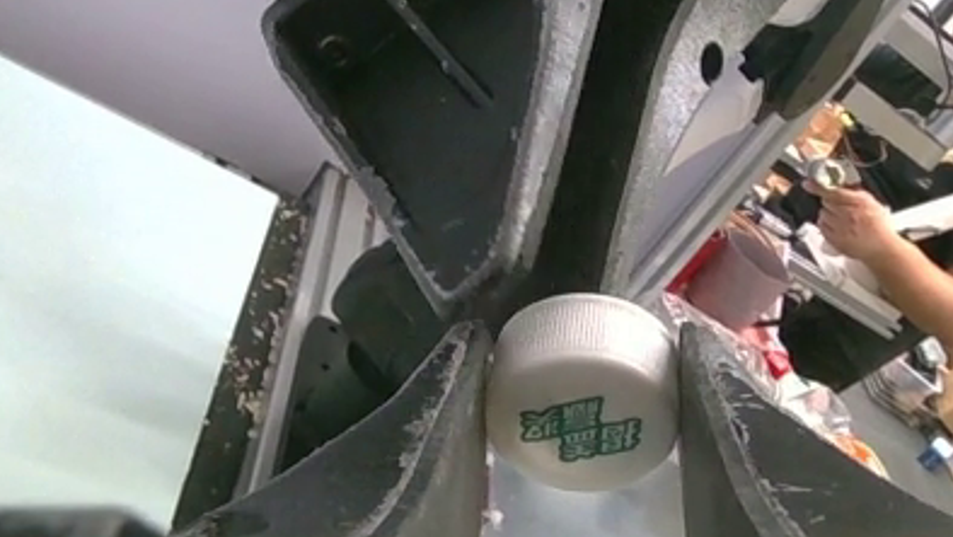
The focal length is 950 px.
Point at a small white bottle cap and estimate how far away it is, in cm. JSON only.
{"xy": [581, 380], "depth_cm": 13.5}
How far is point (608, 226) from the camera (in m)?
0.15
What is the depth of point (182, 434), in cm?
50.1
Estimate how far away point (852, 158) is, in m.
1.32
